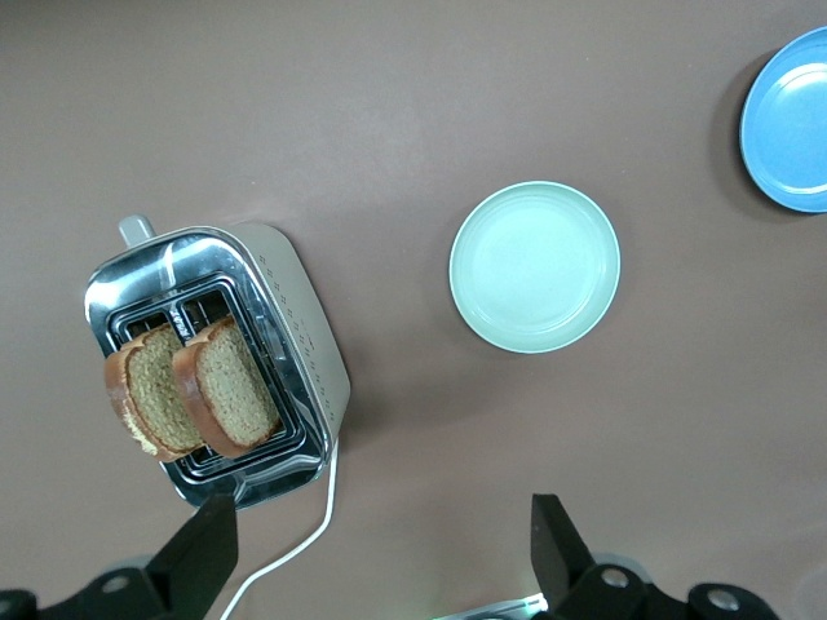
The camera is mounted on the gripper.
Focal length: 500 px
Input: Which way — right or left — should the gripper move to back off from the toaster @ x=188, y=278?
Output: right
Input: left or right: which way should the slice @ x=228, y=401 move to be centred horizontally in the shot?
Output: right
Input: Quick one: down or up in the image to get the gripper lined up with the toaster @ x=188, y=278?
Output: up
